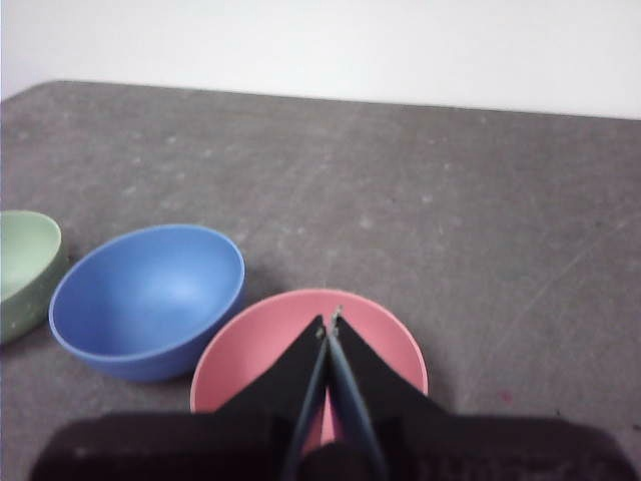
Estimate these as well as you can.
between the blue bowl @ (148,298) and the red bowl @ (260,353) which is further from camera
The blue bowl.
Depth to the spot at (522,106), please.
738 mm.
Which is farther out, the spot at (560,138) or the spot at (500,355)?
The spot at (560,138).
Estimate how far from the lens the spot at (276,108) is.
787 mm.
Straight-line distance, the spot at (522,106) to the spot at (560,138)?
107 mm.
How much is the distance from the blue bowl @ (148,298) to the red bowl @ (260,353)?
143 mm.
What is the distance between the camera and the spot at (511,401)?
349 mm.
